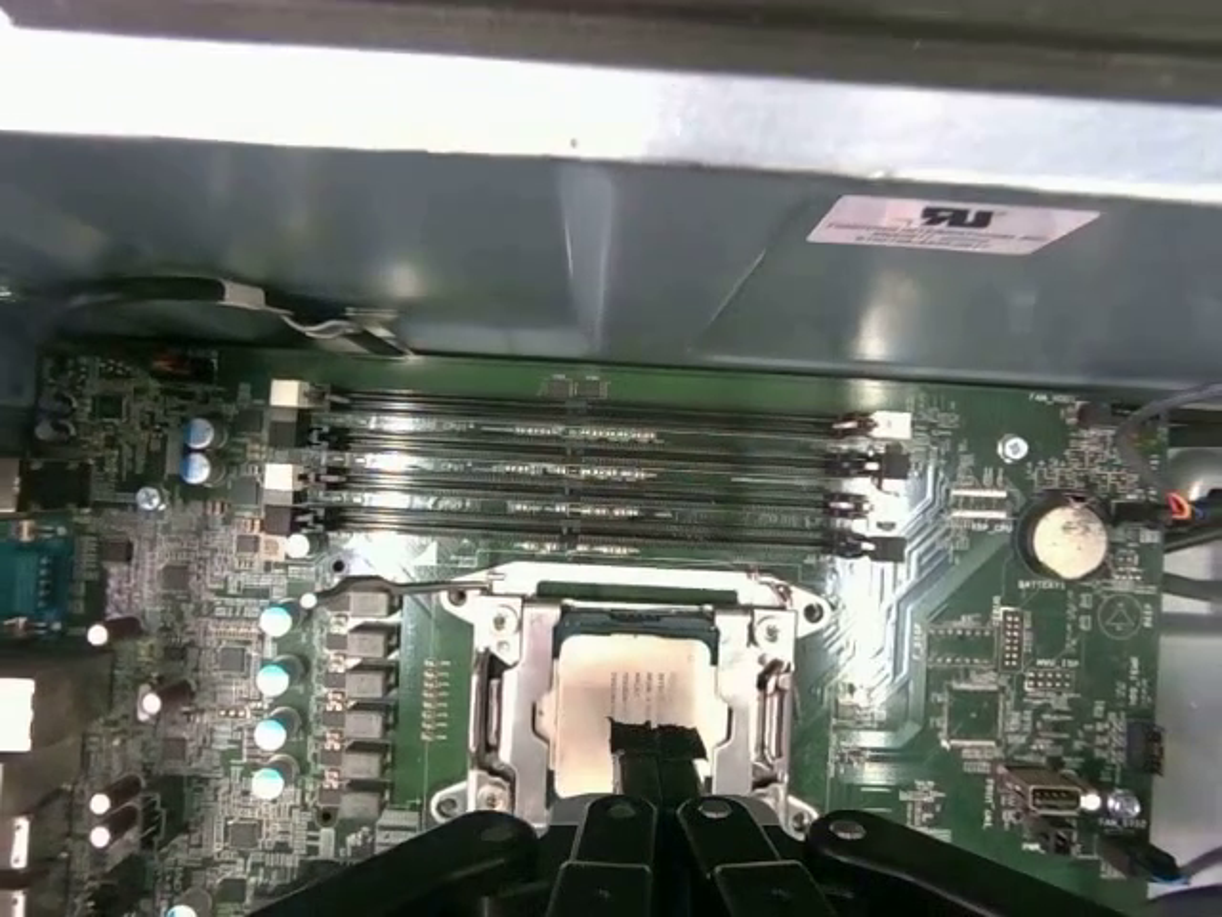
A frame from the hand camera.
0.01 meters of clearance, enough for the round coin battery at x=1066, y=537?

No.

What's the camera depth reading for the round coin battery at x=1066, y=537 in m? Tell me briefly.

Its depth is about 0.200 meters.

dist the cpu at x=606, y=682 to the round coin battery at x=1066, y=537 in m? Tell me briefly.

Best guess: 0.128 meters.

